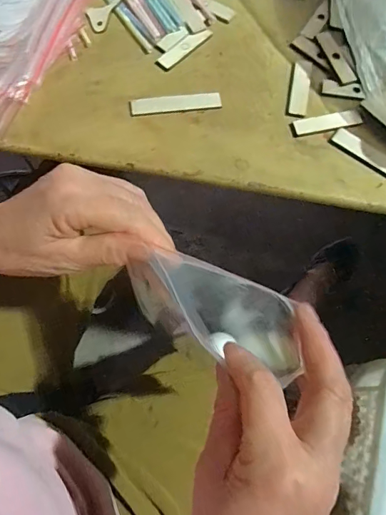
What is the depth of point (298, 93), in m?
0.36
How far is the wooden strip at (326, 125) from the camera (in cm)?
35.4
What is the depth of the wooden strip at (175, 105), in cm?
36.2
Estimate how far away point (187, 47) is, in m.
0.38
